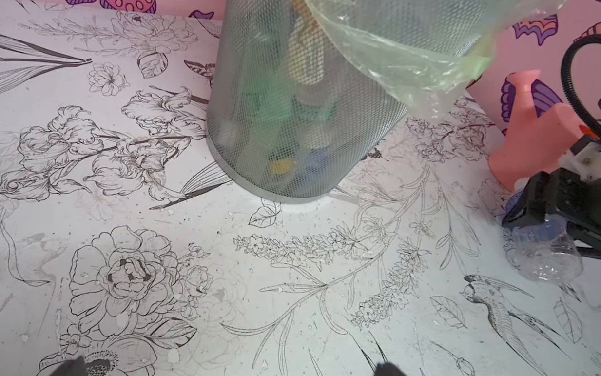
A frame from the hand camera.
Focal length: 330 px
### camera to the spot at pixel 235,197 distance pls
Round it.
0.41 meters

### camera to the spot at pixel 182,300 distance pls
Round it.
0.31 meters

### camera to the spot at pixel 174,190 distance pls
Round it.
0.37 meters

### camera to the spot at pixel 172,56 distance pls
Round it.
0.50 meters

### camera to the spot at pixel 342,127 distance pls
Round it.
0.33 meters

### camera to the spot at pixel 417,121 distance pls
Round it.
0.67 meters

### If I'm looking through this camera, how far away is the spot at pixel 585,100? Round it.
0.71 meters

